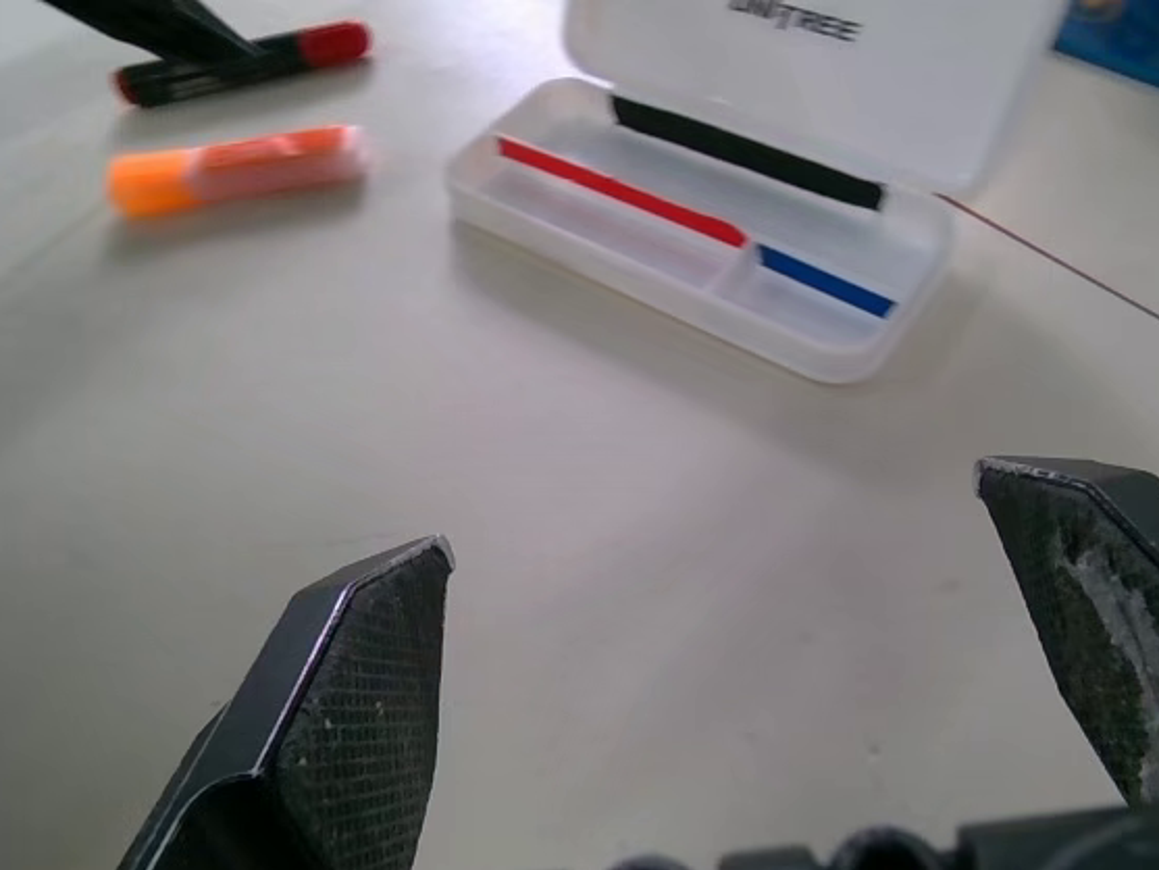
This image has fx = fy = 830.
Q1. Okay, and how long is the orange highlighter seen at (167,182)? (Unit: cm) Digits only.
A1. 10.5

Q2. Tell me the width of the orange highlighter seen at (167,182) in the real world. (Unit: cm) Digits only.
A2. 2.3

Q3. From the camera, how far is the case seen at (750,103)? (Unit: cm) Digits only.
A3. 31.5

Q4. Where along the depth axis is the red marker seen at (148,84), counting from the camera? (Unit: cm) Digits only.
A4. 37.4

